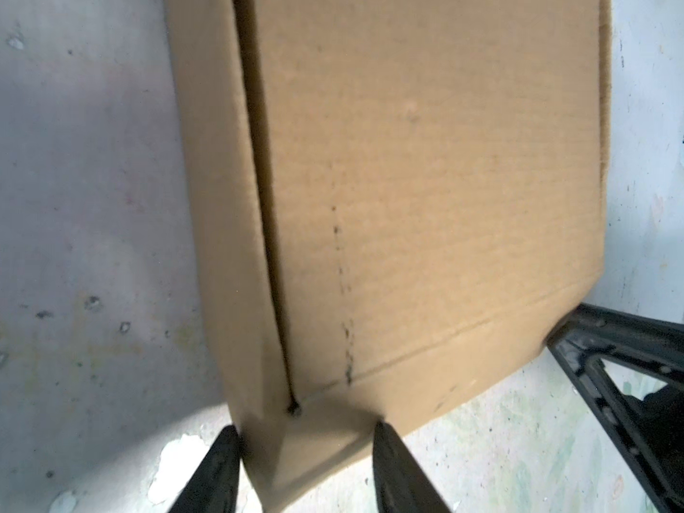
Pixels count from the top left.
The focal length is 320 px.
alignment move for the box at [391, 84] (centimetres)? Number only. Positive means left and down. (-2, -9)
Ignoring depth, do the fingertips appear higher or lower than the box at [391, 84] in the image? lower
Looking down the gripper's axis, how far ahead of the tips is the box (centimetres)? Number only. 2
